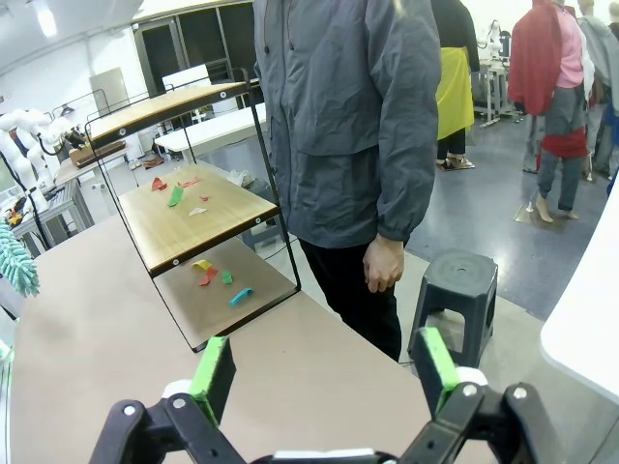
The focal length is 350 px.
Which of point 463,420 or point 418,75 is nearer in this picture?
point 463,420

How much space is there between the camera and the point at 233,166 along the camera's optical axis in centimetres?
378.9

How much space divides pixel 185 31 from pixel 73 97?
2.54 meters

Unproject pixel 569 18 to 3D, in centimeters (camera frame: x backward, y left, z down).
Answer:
(-124.2, -144.7, -124.3)

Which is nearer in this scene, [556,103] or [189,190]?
[189,190]

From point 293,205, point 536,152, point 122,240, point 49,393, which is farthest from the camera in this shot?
point 536,152

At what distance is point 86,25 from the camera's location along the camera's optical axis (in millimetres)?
3762

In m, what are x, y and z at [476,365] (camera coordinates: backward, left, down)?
(-1.158, -0.630, 0.468)

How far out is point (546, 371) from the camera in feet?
3.48

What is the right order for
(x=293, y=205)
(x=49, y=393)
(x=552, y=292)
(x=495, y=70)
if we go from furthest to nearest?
(x=495, y=70)
(x=552, y=292)
(x=293, y=205)
(x=49, y=393)

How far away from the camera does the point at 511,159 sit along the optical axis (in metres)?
2.77

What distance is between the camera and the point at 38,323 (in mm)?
627

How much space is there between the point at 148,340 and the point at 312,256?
45.1 centimetres

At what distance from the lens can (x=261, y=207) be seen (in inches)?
20.08

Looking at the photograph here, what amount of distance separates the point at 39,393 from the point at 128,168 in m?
5.34

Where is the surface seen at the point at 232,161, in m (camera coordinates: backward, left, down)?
(-3.935, 0.896, -0.933)

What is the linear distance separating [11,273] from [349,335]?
23.43 inches

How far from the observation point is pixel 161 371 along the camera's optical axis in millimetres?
480

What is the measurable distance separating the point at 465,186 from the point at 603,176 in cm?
131.7

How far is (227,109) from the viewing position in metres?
5.22

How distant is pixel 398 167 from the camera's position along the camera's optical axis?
52.7 centimetres

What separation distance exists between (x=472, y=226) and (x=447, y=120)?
1069mm

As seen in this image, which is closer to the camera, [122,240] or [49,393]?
[49,393]
